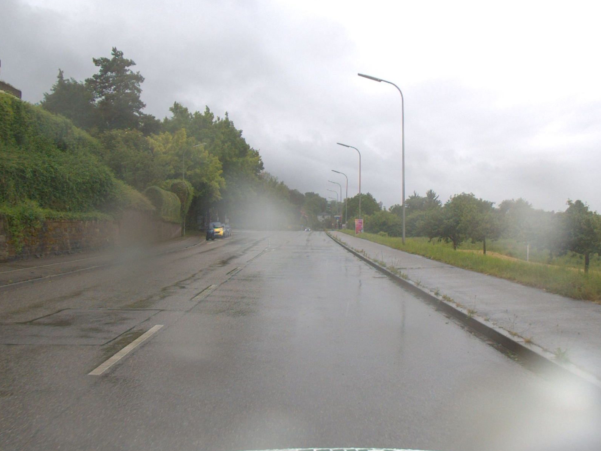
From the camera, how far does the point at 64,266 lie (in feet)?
60.7

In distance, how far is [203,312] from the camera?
10.3 meters

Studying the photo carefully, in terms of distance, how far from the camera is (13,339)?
8.02 meters

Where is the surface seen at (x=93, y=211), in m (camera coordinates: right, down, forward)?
(-9.83, -0.61, 29.29)

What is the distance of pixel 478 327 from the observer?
9.21 metres

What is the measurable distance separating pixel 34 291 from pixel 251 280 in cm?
525

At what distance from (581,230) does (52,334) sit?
3758 centimetres

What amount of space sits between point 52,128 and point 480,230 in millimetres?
44187

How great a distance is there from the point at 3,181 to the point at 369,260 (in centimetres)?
1363

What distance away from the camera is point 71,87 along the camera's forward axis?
6693 cm

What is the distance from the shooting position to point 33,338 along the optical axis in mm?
7963

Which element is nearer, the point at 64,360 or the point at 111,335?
the point at 64,360

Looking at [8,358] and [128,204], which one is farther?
[128,204]

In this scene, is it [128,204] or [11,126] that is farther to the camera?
[128,204]

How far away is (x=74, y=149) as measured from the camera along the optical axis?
2943 cm

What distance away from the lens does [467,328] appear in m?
9.12

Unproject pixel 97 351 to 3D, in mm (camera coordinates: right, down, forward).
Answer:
(-2368, 1397, 7219)

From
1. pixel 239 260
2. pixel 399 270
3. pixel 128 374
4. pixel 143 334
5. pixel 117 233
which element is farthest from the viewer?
pixel 117 233

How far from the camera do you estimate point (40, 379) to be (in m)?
5.90

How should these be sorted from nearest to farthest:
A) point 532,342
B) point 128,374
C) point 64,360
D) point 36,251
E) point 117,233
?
point 128,374 → point 64,360 → point 532,342 → point 36,251 → point 117,233

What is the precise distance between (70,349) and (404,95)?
2775 cm

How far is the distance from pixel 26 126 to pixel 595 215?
111 feet

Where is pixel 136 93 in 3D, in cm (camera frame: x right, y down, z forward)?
(-1882, -1436, 7055)
